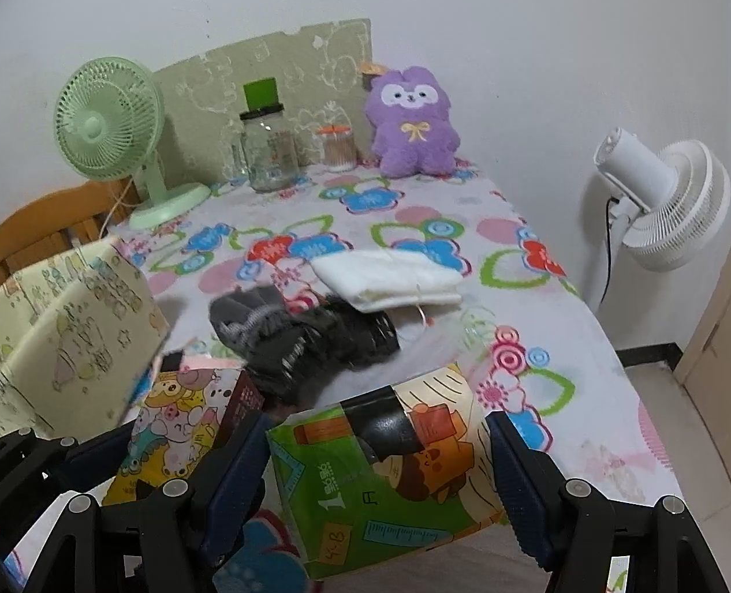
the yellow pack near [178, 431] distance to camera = 11 cm.
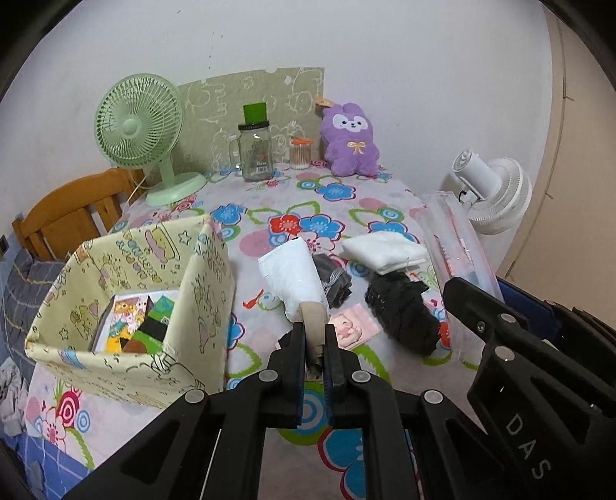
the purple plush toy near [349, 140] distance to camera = 50 cm.
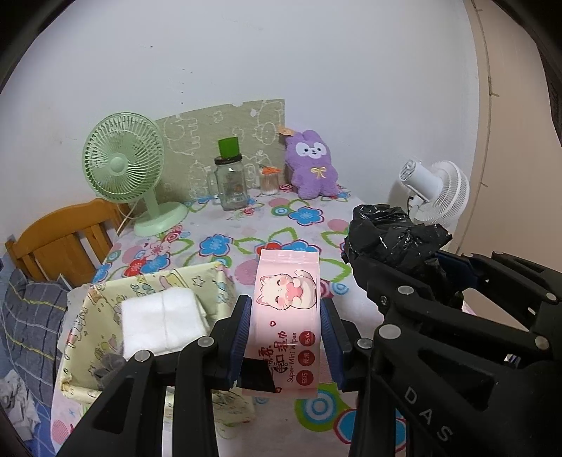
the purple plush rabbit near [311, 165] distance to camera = 56 cm.
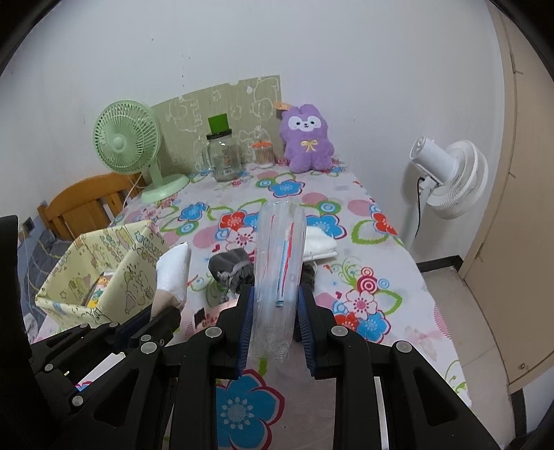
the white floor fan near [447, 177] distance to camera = 49 cm.
